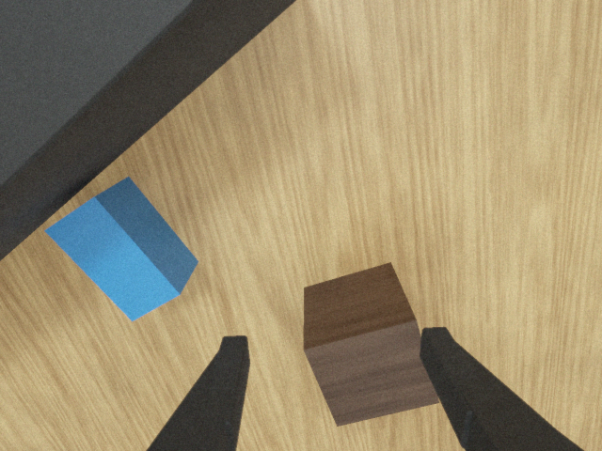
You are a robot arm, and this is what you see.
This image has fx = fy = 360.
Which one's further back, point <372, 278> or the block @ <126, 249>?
That's point <372, 278>.
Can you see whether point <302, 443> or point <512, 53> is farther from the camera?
Probably point <302, 443>.
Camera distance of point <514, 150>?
It's roughly 6.5 in from the lens.
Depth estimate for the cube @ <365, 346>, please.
5.9 in or so.
